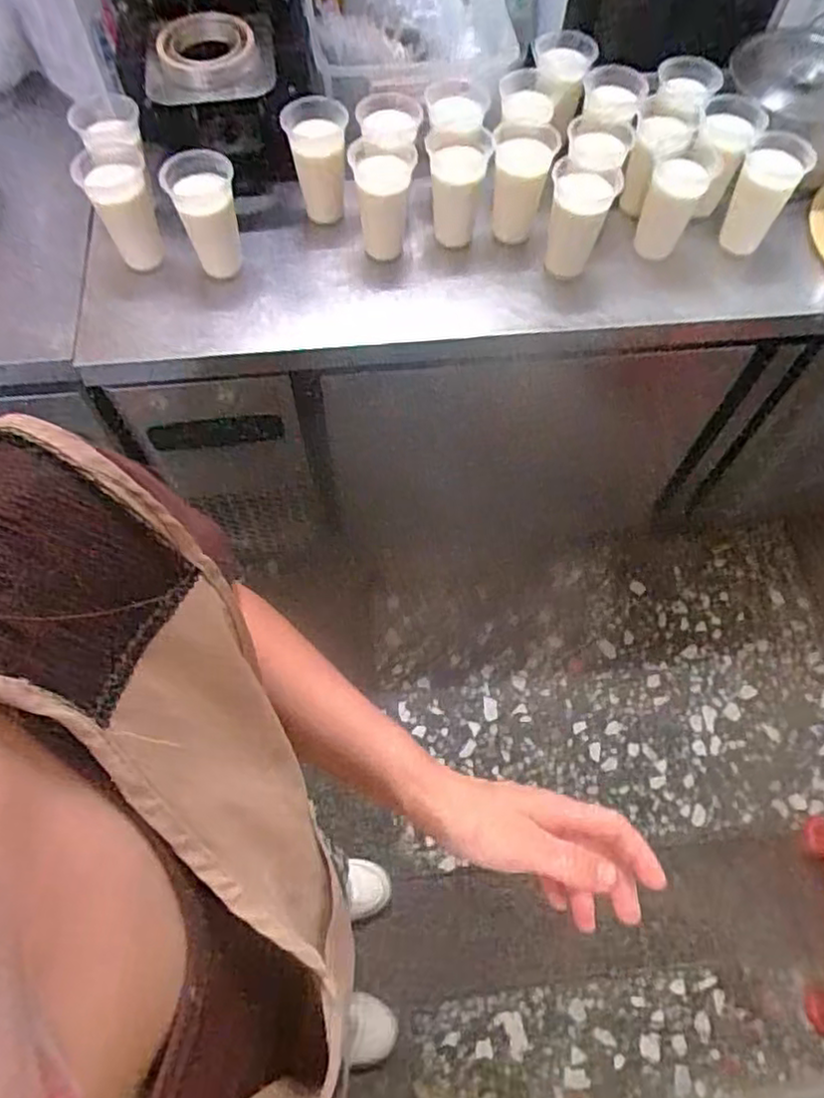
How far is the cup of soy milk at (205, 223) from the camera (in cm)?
91.1
